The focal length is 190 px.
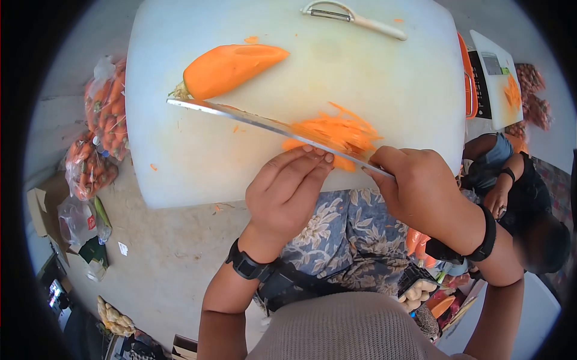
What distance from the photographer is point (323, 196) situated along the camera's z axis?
0.258 m

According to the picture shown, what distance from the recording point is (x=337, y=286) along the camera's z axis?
306 mm

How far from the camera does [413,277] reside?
74.5cm

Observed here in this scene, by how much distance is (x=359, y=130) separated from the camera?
0.694 ft

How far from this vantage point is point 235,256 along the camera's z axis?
22.8 cm

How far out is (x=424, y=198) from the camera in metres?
0.132

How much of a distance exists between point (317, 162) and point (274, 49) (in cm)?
13.6

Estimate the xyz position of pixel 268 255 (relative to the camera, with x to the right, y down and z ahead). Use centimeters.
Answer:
(-4.9, 8.6, 23.1)

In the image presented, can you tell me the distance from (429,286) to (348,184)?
1001mm

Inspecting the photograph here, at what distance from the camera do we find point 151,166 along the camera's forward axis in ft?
0.604

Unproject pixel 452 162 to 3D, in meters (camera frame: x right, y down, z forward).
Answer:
(0.273, -0.052, 0.257)

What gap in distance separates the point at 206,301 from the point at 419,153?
0.363 m

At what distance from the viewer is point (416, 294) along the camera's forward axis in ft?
2.386

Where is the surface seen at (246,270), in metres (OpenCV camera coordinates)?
(-0.081, 0.111, 0.229)

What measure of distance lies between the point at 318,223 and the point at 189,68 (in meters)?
0.259

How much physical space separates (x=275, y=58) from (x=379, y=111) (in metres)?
0.144

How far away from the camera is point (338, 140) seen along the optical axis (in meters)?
0.198
